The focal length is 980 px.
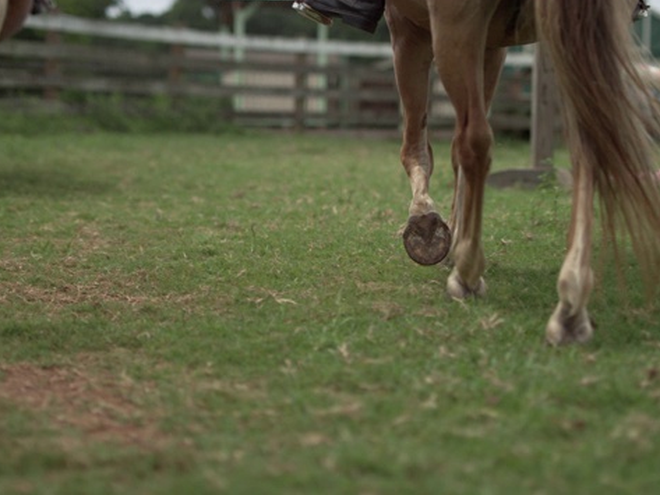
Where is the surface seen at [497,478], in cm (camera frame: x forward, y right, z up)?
(216, 37, -51)

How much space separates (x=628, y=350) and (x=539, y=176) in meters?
4.60

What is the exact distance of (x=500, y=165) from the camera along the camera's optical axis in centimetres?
1071

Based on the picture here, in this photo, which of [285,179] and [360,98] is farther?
[360,98]

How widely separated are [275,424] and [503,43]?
209cm

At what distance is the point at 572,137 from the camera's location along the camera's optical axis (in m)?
3.26

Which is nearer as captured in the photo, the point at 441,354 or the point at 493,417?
the point at 493,417

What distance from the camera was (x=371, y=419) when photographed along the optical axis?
8.43 ft

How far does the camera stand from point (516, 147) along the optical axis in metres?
14.9

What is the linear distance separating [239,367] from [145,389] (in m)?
0.33

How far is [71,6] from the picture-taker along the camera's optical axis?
1702cm

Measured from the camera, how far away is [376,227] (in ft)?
18.9

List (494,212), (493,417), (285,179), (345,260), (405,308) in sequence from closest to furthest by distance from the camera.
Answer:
(493,417)
(405,308)
(345,260)
(494,212)
(285,179)

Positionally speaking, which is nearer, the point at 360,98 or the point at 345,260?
the point at 345,260

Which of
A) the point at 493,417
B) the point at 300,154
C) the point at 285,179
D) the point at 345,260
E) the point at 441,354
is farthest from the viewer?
the point at 300,154

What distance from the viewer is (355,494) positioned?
82.5 inches

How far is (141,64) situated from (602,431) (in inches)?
555

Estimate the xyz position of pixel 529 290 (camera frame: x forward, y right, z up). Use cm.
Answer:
(404, 83, -18)

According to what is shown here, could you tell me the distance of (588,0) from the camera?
3.18 metres

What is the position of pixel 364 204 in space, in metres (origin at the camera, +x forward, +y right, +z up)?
(6.85, 0.24, 0.30)

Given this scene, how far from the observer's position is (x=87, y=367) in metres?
3.16

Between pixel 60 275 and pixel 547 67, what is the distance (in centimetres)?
497

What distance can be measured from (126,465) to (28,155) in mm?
8308
